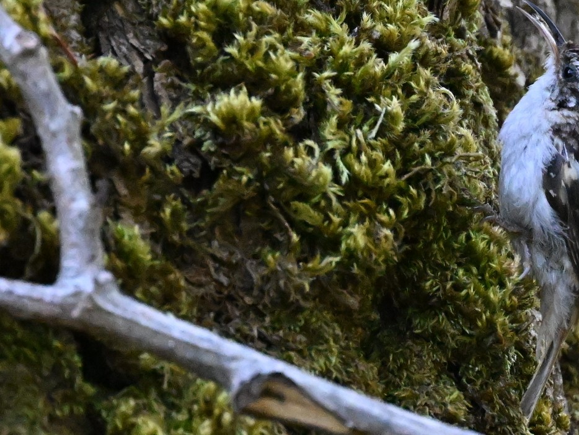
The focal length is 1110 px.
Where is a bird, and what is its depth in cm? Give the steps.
Location: (567, 197)
Edges: (528, 419), (537, 7)
Size in pixels = sqrt((537 - 528)**2 + (419 - 7)**2) = 412 px
Physical size ~ 12.0 cm
Distance = focal length * physical size / size in pixels = 1110 * 12.0 / 412 = 32.3 cm
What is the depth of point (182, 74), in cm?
24.1
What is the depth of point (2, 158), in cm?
21.1
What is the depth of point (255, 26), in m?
0.24
